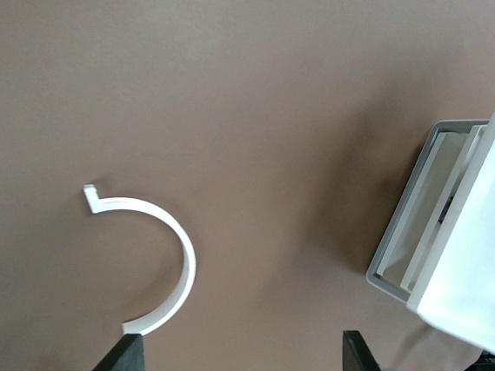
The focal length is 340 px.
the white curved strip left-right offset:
Left 13 centimetres.
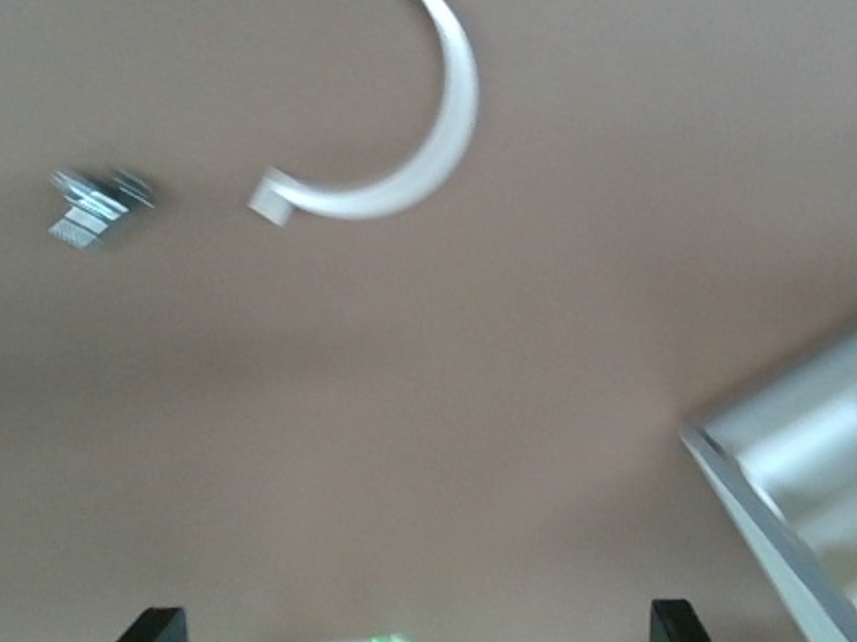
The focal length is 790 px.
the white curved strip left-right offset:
Left 12 centimetres.
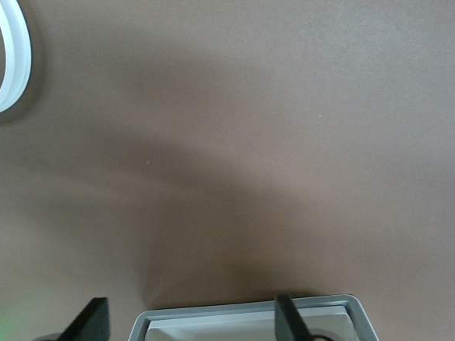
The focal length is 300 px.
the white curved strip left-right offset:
Left 16 centimetres.
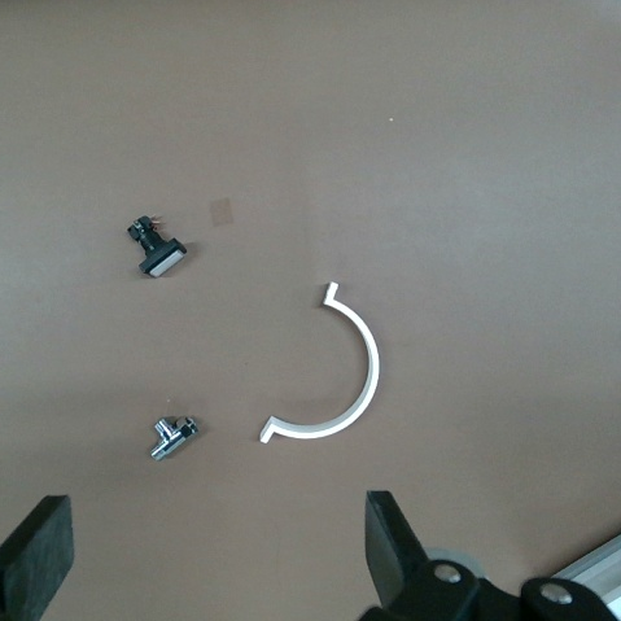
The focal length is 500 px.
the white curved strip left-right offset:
Right 7 centimetres.
